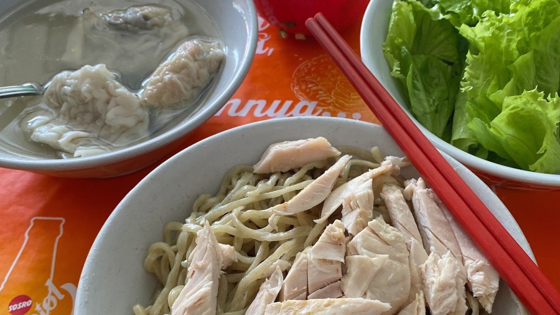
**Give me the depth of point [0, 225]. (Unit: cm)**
I'd estimate 34.6 cm.

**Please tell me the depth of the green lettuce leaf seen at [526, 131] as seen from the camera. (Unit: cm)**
Depth: 32.9 cm.

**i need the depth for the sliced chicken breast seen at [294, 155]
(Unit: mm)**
Roughly 317 mm from the viewpoint.

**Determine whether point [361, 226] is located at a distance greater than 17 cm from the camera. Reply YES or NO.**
YES

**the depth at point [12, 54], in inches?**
Point [12, 54] sits about 16.1 in away.

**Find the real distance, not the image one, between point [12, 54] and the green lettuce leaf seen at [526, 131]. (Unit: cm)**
The distance is about 32.8 cm.

